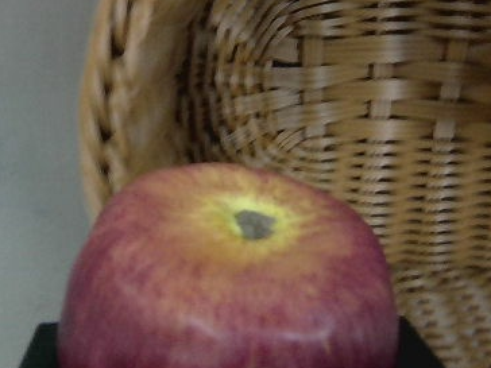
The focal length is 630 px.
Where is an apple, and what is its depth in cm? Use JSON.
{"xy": [228, 317], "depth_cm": 14.7}
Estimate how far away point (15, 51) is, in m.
0.254
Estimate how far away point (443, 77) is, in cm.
26.8
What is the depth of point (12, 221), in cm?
27.5
